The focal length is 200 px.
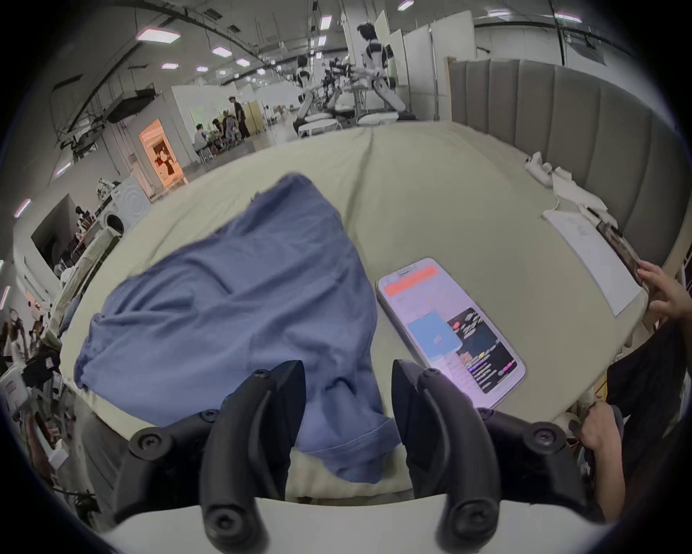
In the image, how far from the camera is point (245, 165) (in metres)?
0.694

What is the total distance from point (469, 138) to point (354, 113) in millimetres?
4595

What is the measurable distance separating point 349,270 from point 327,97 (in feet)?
17.712

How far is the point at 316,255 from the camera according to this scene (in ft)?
0.730

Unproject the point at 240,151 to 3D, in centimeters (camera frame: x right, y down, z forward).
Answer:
(-271.6, -326.1, 421.8)

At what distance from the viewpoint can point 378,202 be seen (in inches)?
11.87

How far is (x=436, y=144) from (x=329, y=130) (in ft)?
3.450

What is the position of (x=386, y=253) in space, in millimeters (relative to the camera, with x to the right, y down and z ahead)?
(46, -27, 228)

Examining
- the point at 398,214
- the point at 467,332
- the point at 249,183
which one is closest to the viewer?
the point at 467,332

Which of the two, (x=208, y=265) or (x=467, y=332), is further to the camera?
(x=208, y=265)

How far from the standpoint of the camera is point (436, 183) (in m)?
0.319

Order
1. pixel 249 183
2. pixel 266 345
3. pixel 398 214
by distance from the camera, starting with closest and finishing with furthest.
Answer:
pixel 266 345
pixel 398 214
pixel 249 183

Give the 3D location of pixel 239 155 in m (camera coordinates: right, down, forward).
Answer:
(-2.489, -2.865, 3.855)

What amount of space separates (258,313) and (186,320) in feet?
0.314

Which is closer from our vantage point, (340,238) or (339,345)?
(339,345)

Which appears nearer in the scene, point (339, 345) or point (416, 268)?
point (339, 345)

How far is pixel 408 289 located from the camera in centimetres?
18.8

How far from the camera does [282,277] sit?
0.234 metres

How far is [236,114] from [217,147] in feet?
4.100

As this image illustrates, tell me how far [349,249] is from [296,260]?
6.0cm

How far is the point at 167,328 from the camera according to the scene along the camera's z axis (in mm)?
206

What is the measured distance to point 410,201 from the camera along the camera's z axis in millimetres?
291

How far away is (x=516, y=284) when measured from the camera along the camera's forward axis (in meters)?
0.168
